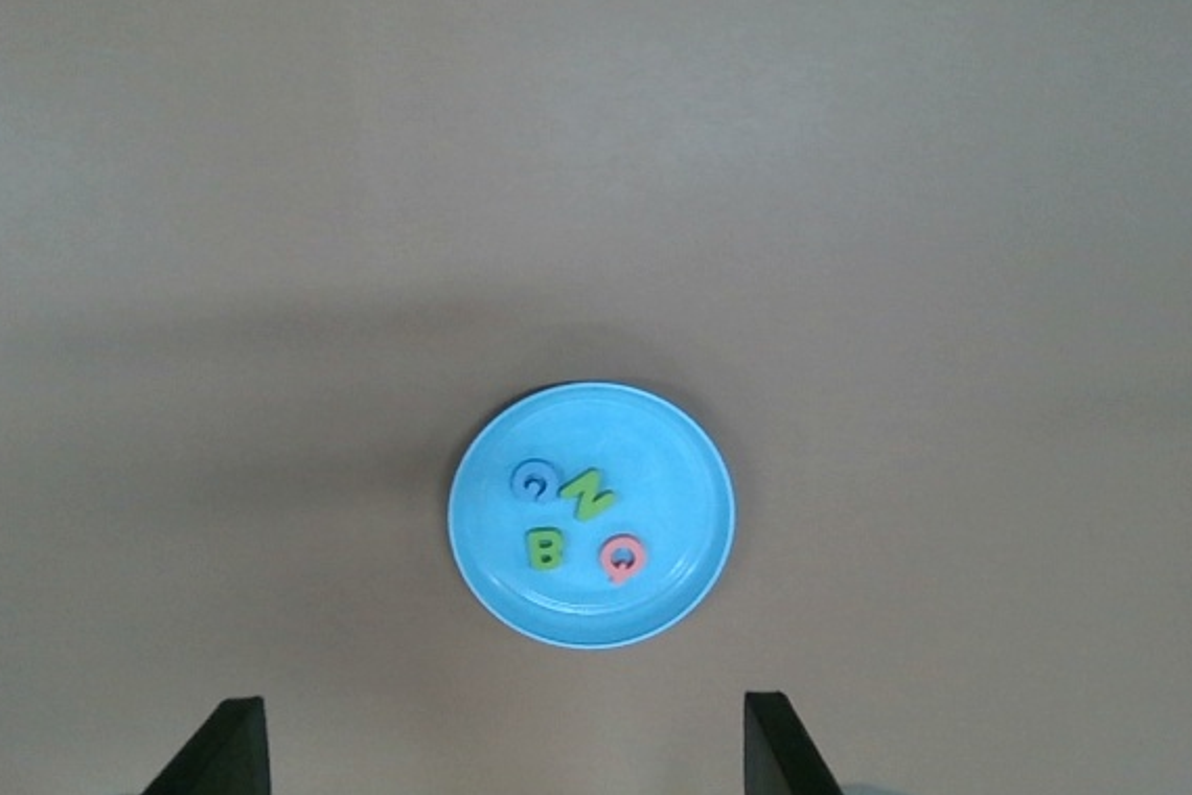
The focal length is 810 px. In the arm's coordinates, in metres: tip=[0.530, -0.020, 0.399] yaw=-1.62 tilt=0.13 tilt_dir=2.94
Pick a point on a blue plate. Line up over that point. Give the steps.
Blue plate: pixel (592, 498)
Spot straight below the gripper: (548, 355)
Error right in the image ≈ 0.031 m
Error up in the image ≈ -0.101 m
Image right, in the arm's axes = (cos(yaw), sin(yaw)) = (cos(-1.62), sin(-1.62)) = (-0.049, -0.999)
Image up, in the arm's axes = (-sin(yaw), cos(yaw)) = (0.999, -0.049)
Move = error right · image right + error up · image up = 0.031 · (-0.049, -0.999) + (-0.101) · (0.999, -0.049) = (-0.102, -0.026) m
Goal = tip + move = (0.530, -0.020) + (-0.102, -0.026) = (0.428, -0.046) m
Length of the move = √((-0.102)² + (-0.026)²) = 0.105 m
Already lined up (within 0.02 m)? 0.105 ≥ 0.02, so no
